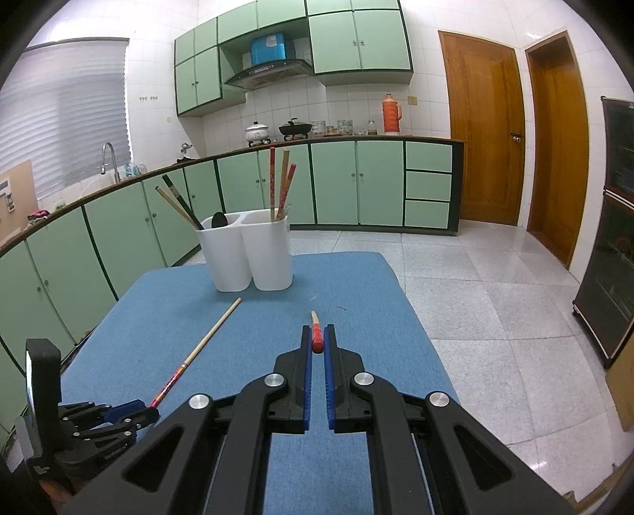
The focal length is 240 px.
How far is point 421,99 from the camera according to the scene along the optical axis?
170.3cm

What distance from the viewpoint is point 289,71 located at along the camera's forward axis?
161.7 centimetres

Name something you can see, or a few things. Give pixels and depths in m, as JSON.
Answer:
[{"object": "black utensil", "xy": [219, 219], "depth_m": 0.396}]

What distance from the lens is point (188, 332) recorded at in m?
0.32

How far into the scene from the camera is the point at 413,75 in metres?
1.59

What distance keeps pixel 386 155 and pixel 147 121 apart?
221.9 centimetres

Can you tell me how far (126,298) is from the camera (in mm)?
411

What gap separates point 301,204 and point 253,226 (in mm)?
1748

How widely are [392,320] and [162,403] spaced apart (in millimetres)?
313

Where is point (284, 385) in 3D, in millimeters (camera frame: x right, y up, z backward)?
(-11, -38, -73)

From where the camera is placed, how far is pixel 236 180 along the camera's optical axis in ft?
6.71

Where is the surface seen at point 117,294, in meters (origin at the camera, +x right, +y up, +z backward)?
(-1.275, -0.159, -1.163)

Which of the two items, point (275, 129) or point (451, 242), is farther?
point (275, 129)

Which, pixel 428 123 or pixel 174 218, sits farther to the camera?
pixel 428 123

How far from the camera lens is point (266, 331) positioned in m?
0.32

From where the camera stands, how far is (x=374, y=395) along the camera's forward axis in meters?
0.07

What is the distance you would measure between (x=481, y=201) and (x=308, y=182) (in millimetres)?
1770
